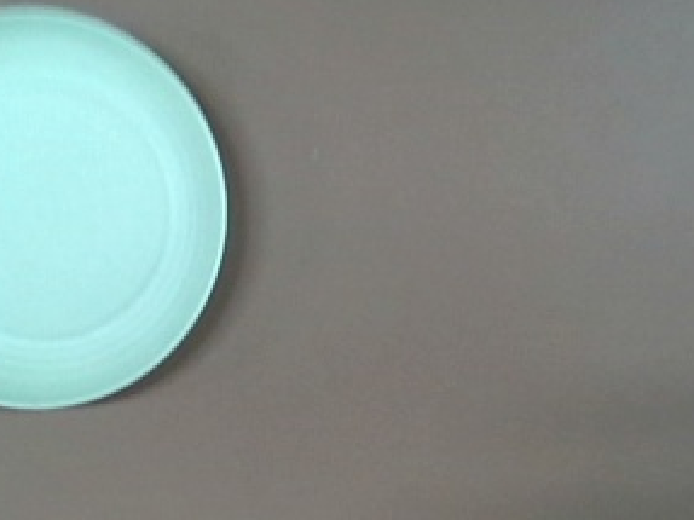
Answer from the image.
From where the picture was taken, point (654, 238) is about 55.5 cm away.
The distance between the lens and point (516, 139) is 55.1 cm.
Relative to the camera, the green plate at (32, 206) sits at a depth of 53.8 cm.
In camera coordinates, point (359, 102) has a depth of 54.8 cm.
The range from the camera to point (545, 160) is 55.2 cm.
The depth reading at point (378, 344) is 55.3 cm.
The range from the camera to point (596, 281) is 55.5 cm.
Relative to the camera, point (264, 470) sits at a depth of 55.4 cm.
